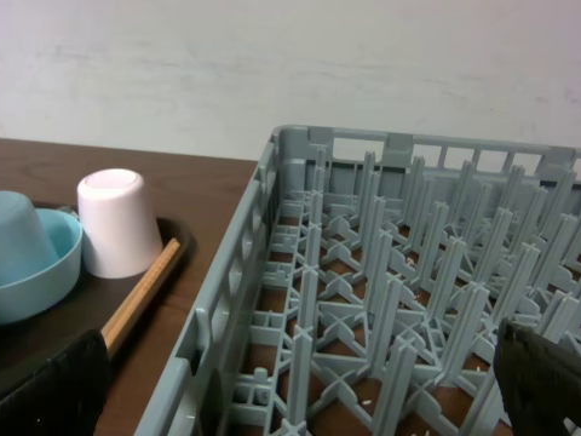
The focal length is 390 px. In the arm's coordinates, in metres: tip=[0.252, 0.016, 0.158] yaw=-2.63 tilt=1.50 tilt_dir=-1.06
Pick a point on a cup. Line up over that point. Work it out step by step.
Cup: at (118, 223)
Spot straight below the gripper: below the image
Offset right in the image ≈ -0.151 m
Offset up in the image ≈ 0.225 m
Image right, in the arm's axes = (cos(yaw), sin(yaw)) = (cos(-2.63), sin(-2.63)) = (-0.872, -0.490)
Image up, in the arm's axes = (-sin(yaw), cos(yaw)) = (0.490, -0.872)
Move = offset right * image right + offset up * image up = -0.151 * (-0.872, -0.490) + 0.225 * (0.490, -0.872) = (0.242, -0.122) m
New position = tip + move = (0.252, 0.016) + (0.242, -0.122) = (0.494, -0.106) m
Distance to move = sqrt(0.242^2 + (-0.122)^2) = 0.271 m
Lined up to begin with (within 0.02 m)? 0.271 >= 0.02, so no
